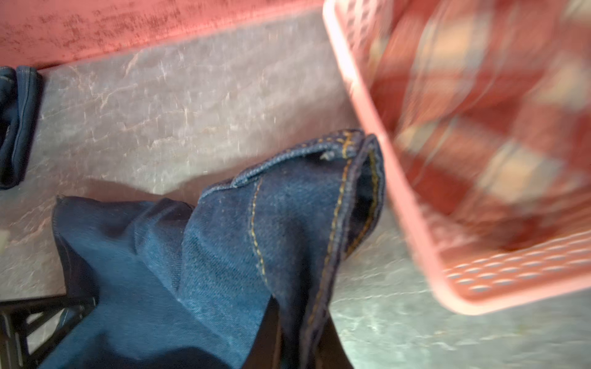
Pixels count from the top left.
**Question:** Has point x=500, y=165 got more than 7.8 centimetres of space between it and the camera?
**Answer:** Yep.

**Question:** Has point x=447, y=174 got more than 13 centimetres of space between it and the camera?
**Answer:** Yep.

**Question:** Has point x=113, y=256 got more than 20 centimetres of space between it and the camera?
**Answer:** Yep.

